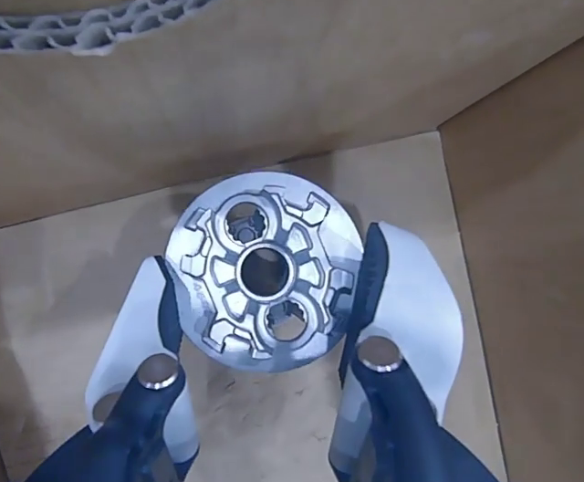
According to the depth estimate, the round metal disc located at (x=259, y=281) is 4.7 inches from the camera.
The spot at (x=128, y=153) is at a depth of 4.8 inches.
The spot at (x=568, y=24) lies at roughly 3.9 inches from the camera.
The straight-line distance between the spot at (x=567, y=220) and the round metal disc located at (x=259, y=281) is 3.7 inches.
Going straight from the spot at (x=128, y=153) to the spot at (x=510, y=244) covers 5.3 inches.
